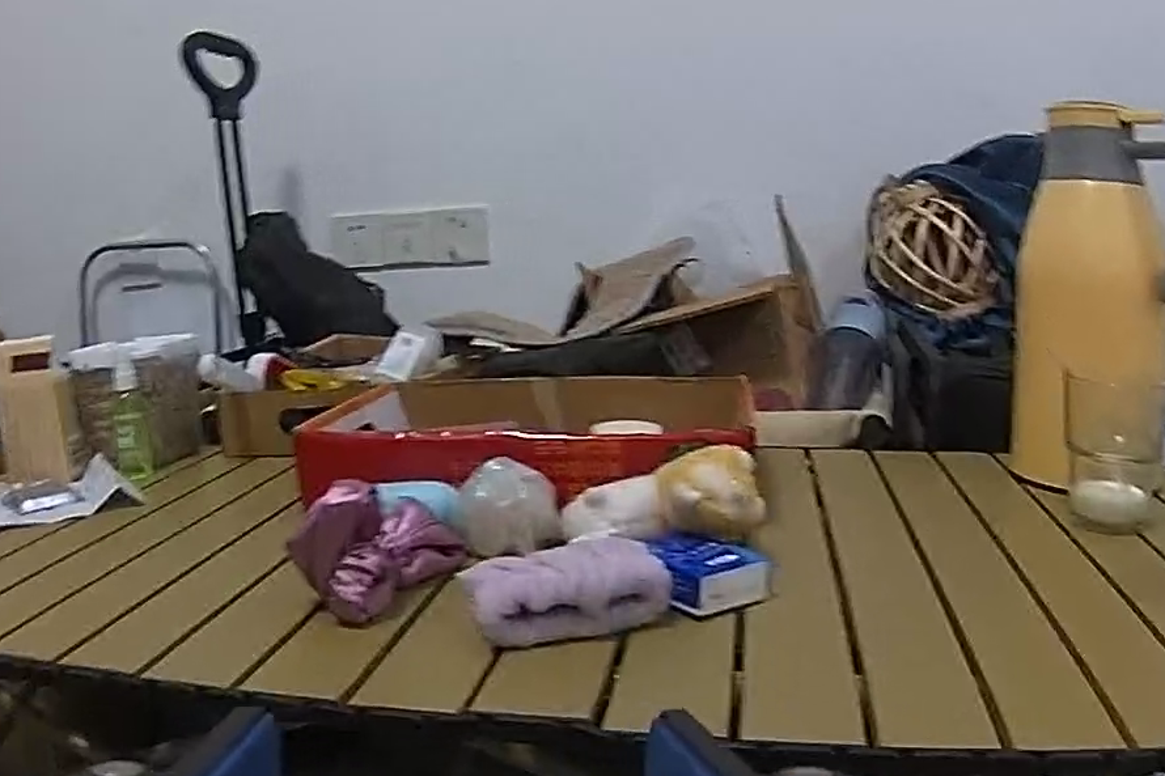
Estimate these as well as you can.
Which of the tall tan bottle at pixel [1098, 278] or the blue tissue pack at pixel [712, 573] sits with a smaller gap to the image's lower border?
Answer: the blue tissue pack
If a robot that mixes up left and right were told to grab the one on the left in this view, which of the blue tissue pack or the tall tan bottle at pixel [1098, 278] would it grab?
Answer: the tall tan bottle
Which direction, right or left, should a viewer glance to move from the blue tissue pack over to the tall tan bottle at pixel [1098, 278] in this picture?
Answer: right
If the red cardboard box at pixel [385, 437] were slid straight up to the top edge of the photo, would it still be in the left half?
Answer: yes
